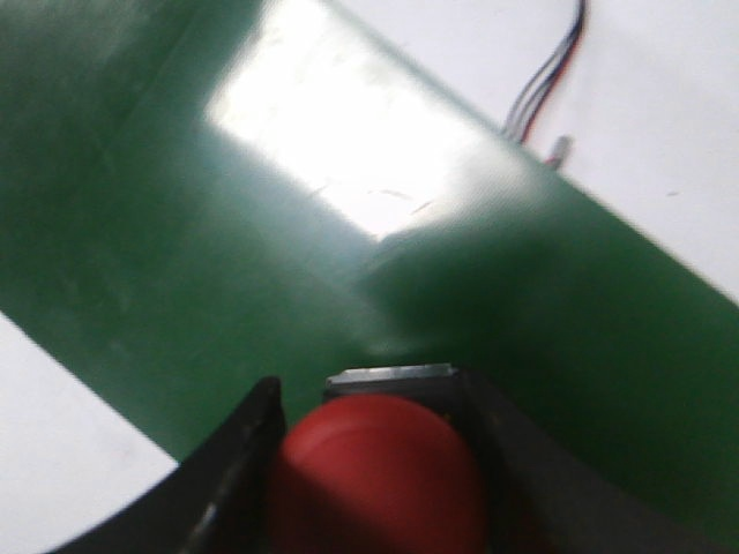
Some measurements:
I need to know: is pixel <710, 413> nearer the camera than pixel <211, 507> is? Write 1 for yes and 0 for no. 0
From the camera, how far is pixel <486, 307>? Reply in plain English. The z-distance from the camera to pixel <486, 307> is 176 mm.
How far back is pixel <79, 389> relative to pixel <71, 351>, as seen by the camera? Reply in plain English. Relative to pixel <71, 351>, pixel <79, 389> is further back by 72 mm.
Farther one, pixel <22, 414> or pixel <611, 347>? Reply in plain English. Of pixel <22, 414> and pixel <611, 347>, the more distant from the viewpoint is pixel <22, 414>.
